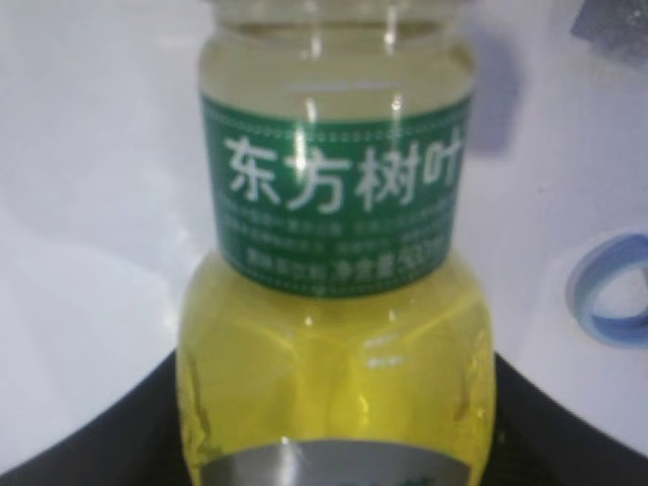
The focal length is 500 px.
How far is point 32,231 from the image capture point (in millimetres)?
128

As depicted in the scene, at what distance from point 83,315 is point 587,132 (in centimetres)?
14.0

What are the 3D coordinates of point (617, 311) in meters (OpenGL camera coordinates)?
(0.082, -0.024, -0.141)

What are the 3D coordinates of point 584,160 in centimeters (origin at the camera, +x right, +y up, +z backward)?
(6.0, 1.5, -11.6)

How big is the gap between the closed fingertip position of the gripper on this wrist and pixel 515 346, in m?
0.062

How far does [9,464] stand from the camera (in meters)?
0.186

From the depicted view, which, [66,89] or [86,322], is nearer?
[66,89]

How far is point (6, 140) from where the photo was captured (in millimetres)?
114

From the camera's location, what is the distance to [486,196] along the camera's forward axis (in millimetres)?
122

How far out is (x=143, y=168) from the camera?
120 millimetres

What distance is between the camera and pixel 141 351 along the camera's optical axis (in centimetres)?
15.3

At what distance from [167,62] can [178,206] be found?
36mm

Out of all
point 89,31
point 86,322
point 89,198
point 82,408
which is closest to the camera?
point 89,31

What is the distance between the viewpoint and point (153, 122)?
0.373 ft

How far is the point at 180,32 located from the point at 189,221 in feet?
0.154

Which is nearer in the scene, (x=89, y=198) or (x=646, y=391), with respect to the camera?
(x=89, y=198)

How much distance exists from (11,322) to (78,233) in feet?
0.135

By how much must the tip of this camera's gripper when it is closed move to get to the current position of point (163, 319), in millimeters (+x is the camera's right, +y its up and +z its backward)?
(-49, 4, -27)

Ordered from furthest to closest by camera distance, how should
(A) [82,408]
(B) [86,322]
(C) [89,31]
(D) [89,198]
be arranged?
(A) [82,408] → (B) [86,322] → (D) [89,198] → (C) [89,31]

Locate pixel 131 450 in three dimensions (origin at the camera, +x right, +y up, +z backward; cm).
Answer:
(-2.7, -3.1, -6.9)

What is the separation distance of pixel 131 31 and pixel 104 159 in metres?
0.030

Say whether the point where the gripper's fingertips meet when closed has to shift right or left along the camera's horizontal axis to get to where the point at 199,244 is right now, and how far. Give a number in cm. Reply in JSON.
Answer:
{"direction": "left", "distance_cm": 3.6}

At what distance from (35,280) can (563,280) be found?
0.143 metres

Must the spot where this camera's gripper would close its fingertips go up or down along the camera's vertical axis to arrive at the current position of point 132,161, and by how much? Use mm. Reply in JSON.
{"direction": "up", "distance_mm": 47}

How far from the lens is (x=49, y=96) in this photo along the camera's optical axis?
10.9cm

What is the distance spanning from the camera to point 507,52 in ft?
0.338

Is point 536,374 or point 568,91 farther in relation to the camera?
point 536,374
